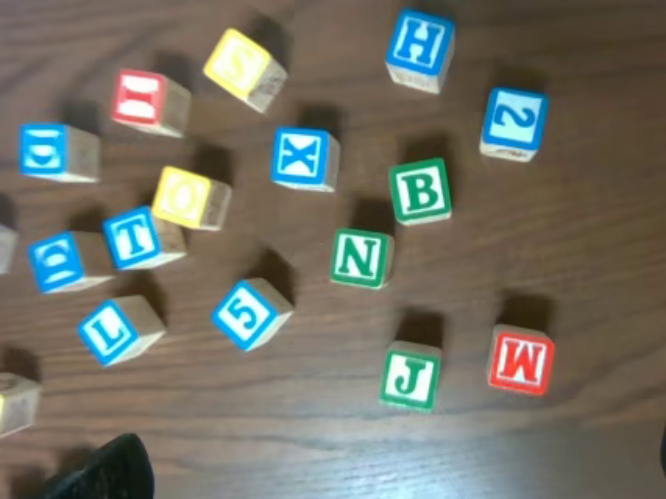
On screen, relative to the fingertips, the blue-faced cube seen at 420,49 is higher.
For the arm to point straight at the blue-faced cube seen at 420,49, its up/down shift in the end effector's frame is 0.071 meters up.
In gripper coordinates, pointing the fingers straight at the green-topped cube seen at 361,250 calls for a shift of 0.017 meters to the left and 0.029 meters down.
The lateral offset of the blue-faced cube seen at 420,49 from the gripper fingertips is 0.015 meters to the right.
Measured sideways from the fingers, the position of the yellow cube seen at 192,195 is 0.114 meters to the left.
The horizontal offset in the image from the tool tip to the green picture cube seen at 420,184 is 0.015 meters to the right.
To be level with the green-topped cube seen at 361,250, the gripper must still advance 0.185 meters.
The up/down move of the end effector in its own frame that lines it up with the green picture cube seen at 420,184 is 0.004 meters up.
